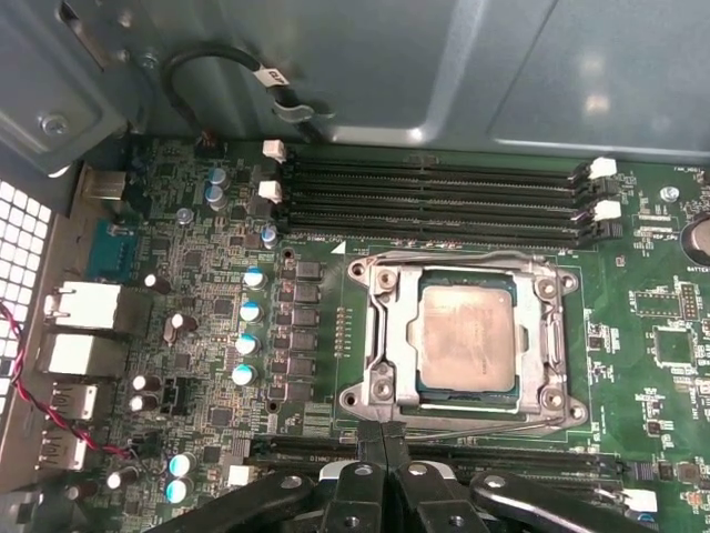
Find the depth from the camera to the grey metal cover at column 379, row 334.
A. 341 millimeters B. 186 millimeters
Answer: B
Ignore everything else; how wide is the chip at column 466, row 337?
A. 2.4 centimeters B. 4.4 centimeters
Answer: B
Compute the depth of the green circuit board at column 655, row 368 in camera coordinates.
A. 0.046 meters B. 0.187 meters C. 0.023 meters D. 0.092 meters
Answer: B
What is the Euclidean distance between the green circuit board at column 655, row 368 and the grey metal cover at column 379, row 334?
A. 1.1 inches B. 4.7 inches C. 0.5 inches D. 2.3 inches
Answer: B
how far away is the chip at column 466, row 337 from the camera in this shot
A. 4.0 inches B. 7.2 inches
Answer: B
